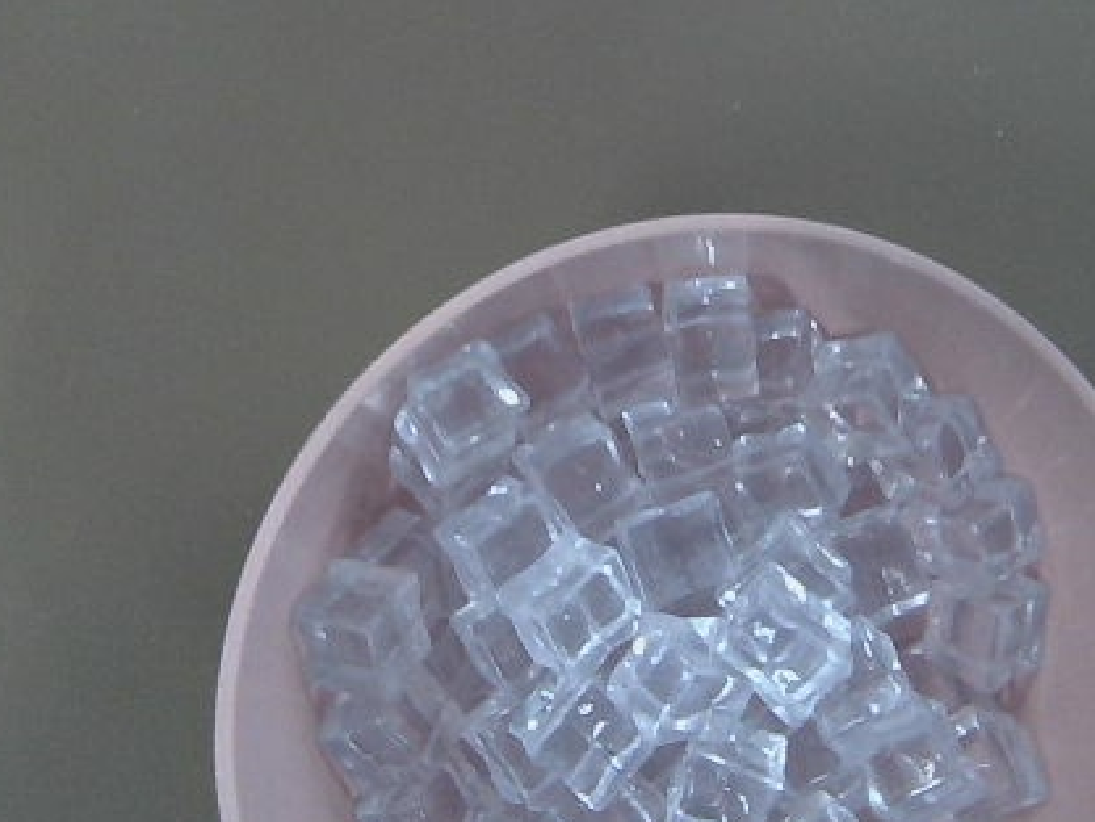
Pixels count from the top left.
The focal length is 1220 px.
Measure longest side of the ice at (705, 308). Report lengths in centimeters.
Approx. 2.9 centimeters
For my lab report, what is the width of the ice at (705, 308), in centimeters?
Approx. 2.0 centimeters
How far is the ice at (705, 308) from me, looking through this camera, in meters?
Approx. 0.272 meters
